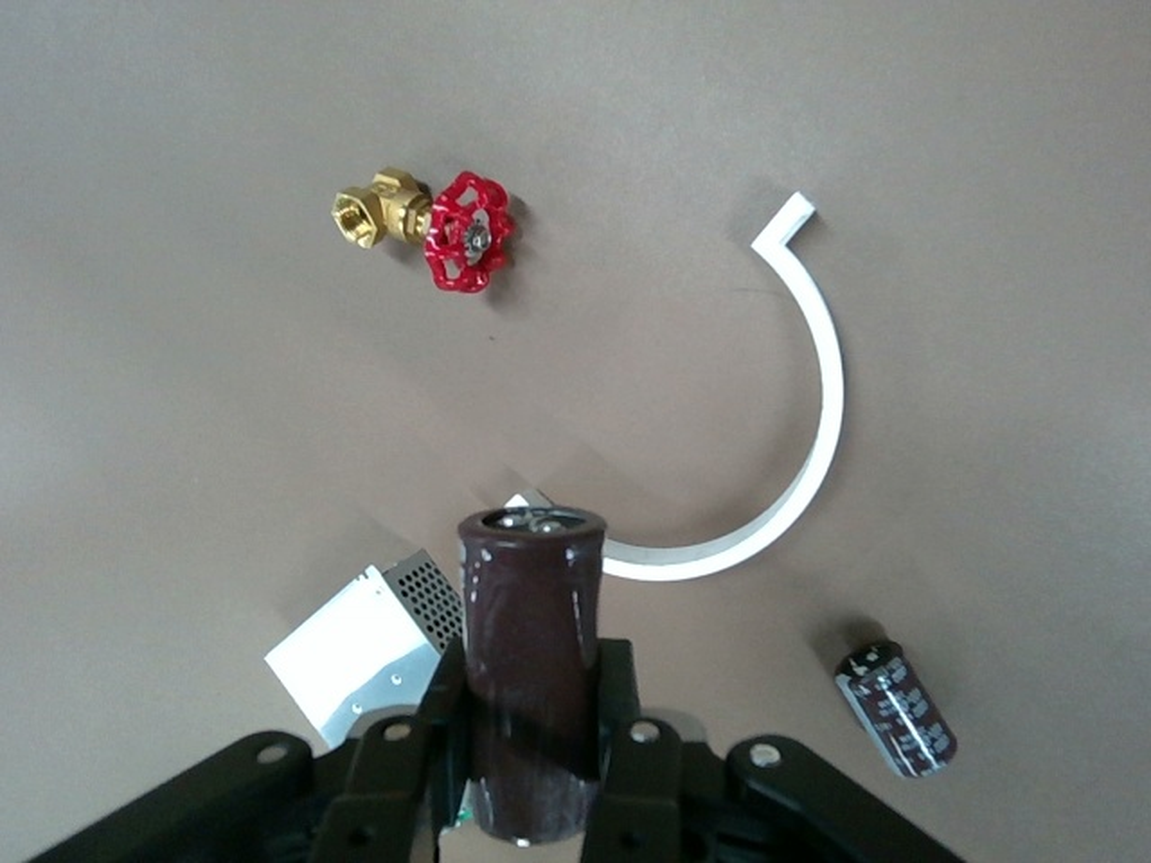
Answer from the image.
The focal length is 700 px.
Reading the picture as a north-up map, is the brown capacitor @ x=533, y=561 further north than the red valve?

no

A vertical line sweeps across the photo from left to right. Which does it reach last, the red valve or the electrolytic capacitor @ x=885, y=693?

the electrolytic capacitor

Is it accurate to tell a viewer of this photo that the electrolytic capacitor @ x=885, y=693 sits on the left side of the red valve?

no

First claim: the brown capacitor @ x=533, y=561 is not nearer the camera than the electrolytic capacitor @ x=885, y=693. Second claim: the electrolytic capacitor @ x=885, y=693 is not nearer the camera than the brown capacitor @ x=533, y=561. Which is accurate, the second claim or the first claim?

the second claim

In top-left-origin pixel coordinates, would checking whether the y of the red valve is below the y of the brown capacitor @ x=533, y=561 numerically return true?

yes

